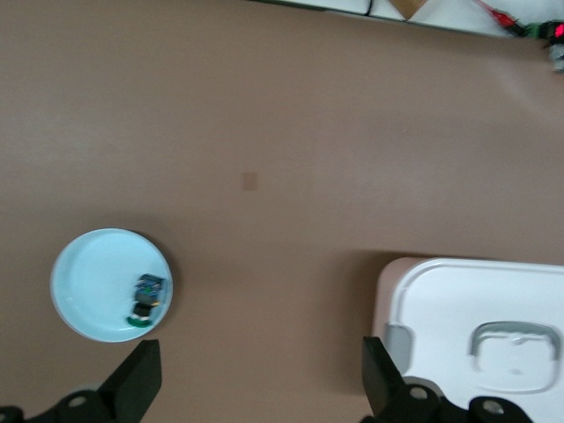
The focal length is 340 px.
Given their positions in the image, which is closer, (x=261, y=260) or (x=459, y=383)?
(x=459, y=383)

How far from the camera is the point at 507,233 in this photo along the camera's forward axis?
0.575 meters

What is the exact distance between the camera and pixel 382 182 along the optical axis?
560 mm

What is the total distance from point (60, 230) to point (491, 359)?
0.655 meters

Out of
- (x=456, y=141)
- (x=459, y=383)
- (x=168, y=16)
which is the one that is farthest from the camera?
(x=456, y=141)

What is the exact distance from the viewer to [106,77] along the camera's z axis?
20.84 inches

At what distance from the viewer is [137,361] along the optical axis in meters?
0.127

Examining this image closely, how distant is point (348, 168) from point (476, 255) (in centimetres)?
26.5

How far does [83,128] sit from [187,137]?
0.537 feet

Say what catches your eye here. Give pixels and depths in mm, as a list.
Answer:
- blue plate (89, 282): 551 mm
- box (458, 317): 425 mm

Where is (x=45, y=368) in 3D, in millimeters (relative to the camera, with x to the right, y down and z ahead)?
(-398, 255, 563)

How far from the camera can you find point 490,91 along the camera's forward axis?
556mm

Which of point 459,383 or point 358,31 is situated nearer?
point 459,383

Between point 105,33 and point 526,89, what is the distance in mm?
682

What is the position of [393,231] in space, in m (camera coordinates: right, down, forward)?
(0.181, 0.027, 0.567)

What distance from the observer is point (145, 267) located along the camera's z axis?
1.814 ft

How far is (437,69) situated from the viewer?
0.550m

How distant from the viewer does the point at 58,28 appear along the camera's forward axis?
52.1 cm
